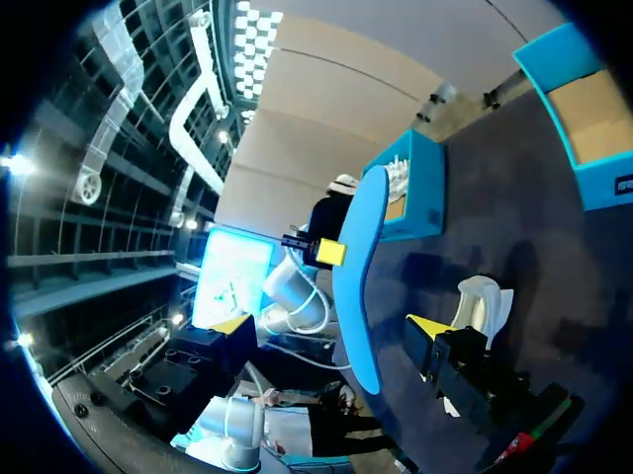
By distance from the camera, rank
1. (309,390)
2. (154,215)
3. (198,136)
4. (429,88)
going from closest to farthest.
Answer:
1. (429,88)
2. (309,390)
3. (154,215)
4. (198,136)

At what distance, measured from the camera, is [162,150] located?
3.461 meters

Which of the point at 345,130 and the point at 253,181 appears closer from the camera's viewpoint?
the point at 253,181

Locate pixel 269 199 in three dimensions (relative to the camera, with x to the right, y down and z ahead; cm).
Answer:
(-63.0, -44.4, 205.5)

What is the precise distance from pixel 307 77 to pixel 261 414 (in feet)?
8.303

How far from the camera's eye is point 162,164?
3.639 meters

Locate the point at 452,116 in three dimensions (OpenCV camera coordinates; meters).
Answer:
(1.189, -1.242, 1.498)

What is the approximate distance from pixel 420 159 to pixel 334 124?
2.093 metres

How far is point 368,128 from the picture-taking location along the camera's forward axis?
224.8 centimetres

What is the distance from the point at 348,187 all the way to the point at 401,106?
122.6 cm

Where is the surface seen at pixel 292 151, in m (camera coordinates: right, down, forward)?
(-0.421, -1.003, 2.105)

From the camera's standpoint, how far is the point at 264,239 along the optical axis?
2.028 m

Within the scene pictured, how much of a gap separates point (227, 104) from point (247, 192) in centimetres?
472.3

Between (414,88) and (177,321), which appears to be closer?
(414,88)

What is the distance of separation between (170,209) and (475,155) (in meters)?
5.968

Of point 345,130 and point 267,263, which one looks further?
point 345,130

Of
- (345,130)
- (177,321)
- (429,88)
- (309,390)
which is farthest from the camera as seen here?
(177,321)

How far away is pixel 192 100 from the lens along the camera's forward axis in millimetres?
2871

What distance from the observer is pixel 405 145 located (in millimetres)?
599

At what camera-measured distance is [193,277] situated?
5097 millimetres

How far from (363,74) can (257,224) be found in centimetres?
193.3

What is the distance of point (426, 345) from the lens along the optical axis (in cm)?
8.3

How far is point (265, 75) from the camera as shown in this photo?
5.320 feet
